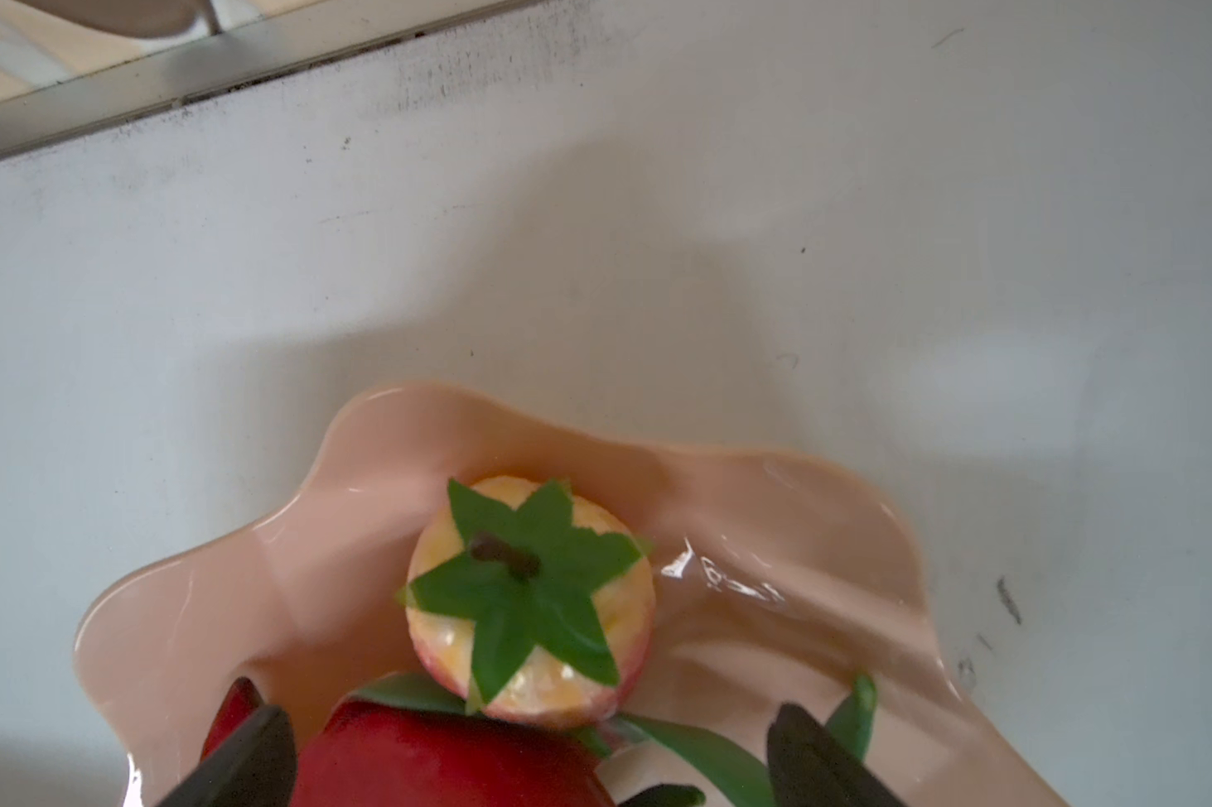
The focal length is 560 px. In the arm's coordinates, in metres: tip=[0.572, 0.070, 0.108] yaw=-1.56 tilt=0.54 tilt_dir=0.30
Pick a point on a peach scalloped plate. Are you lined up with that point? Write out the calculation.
Peach scalloped plate: at (784, 562)
Where the gripper would land: (534, 706)
Gap right in the image ~ 0.052 m
Gap up in the image ~ 0.021 m
Image right, in the arm's axes = (cos(yaw), sin(yaw)) = (cos(-1.56), sin(-1.56)) = (0.011, -1.000)
Image up, in the arm's axes = (-sin(yaw), cos(yaw)) = (1.000, 0.011)
Move = gap right * image right + gap up * image up = 0.052 * (0.011, -1.000) + 0.021 * (1.000, 0.011) = (0.022, -0.052) m
New position = tip + move = (0.572, 0.070) + (0.022, -0.052) = (0.594, 0.018) m
Distance to move = sqrt(0.022**2 + (-0.052)**2) = 0.056 m
Lined up (within 0.02 m)? 0.056 >= 0.02, so no
